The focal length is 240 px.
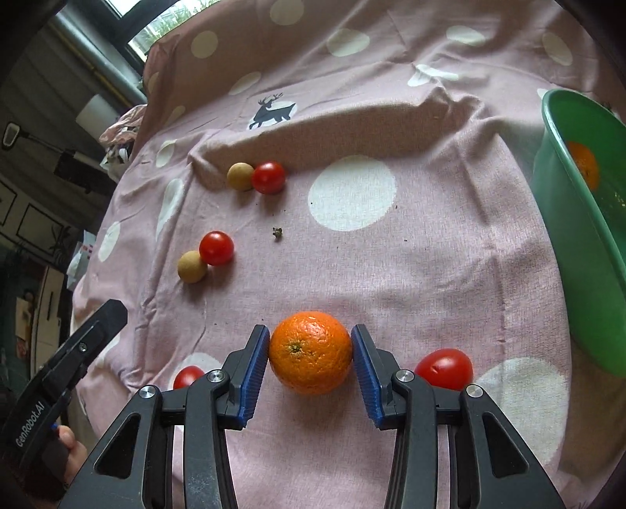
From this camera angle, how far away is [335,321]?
117 mm

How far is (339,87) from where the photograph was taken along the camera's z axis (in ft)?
0.751

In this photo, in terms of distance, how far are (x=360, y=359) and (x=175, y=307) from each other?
15.7cm

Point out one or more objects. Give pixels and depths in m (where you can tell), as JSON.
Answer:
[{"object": "green bowl", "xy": [587, 274]}, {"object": "small dark stem scrap", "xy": [278, 233], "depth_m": 0.175}, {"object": "pink spotted cloth", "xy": [430, 255], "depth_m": 0.131}]

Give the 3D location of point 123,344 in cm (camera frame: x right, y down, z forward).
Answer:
(-19.4, 7.8, 18.3)

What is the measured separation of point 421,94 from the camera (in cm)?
14.4

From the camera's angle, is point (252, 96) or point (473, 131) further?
point (252, 96)

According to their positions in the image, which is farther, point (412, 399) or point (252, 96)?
point (252, 96)

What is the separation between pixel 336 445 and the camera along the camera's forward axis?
0.109 m

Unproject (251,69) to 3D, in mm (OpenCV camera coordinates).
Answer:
(-116, -377, 331)

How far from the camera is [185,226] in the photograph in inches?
7.85

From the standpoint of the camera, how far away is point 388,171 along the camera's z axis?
6.56 inches

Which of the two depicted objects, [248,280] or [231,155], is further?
[231,155]

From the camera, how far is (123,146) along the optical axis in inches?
17.14

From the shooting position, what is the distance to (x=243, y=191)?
210mm

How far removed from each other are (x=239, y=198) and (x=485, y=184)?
199 millimetres

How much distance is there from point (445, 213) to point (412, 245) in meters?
0.032

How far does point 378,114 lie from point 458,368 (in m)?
0.181
